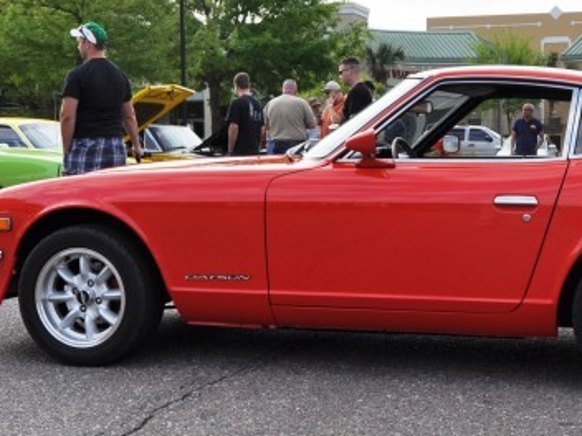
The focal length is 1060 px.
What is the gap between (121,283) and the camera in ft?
16.1

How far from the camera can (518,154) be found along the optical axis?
14.8 feet

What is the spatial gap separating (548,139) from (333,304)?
3.84 feet

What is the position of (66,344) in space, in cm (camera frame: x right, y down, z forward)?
(-102, 58, 502)

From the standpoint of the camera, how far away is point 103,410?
168 inches

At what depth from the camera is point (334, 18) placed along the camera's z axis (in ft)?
134

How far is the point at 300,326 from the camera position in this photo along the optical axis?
4.74 metres

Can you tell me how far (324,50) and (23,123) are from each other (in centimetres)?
2760

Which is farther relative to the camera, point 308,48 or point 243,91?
point 308,48

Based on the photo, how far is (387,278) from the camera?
4.51 meters

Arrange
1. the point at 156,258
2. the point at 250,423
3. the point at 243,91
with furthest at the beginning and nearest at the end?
the point at 243,91 → the point at 156,258 → the point at 250,423

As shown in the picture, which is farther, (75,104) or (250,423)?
(75,104)

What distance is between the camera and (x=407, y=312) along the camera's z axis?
451 centimetres

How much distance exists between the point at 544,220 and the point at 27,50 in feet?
87.0

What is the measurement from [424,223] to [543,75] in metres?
0.87

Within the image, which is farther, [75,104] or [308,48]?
[308,48]

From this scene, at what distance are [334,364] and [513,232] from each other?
3.77 feet

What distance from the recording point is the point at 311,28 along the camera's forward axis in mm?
39746

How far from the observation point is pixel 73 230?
4970 millimetres

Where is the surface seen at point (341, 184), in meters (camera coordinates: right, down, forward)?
(0.22, -0.15, 4.60)

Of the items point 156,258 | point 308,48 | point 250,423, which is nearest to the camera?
point 250,423

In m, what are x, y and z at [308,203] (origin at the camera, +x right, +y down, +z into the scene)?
(0.08, -0.06, 4.61)

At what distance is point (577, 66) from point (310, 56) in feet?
118
